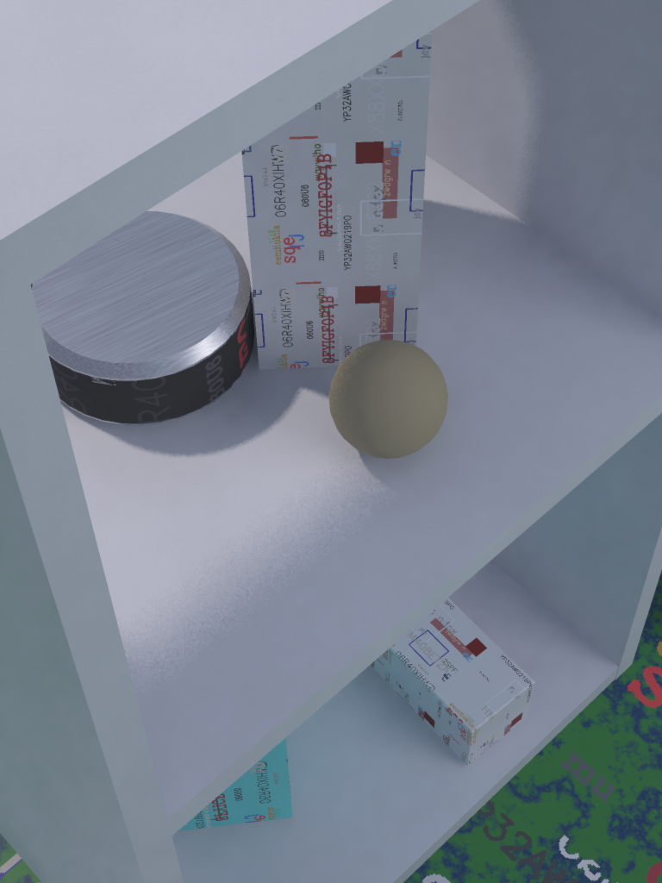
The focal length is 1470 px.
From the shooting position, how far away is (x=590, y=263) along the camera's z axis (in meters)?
0.594

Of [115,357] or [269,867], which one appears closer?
[115,357]

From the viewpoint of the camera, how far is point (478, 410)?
551mm

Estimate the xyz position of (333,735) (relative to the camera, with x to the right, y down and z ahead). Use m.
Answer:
(0.001, 0.150, 0.750)

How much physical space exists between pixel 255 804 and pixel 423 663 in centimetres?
10.7

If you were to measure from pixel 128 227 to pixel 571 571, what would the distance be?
0.312m

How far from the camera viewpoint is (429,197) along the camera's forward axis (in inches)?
24.42

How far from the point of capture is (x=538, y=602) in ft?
2.611

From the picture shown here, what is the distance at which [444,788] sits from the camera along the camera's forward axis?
0.732 meters

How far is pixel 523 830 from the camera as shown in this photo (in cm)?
73.3

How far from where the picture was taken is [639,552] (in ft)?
2.269

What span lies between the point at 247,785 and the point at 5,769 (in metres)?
0.148

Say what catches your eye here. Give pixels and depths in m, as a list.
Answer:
- ball (388, 398): 0.506 m

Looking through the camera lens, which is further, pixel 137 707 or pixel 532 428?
pixel 532 428

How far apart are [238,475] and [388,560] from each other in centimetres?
6.5

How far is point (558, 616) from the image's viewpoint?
2.590ft

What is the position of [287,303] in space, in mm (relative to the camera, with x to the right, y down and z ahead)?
(-16, -50, 534)

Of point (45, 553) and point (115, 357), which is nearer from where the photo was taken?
point (45, 553)
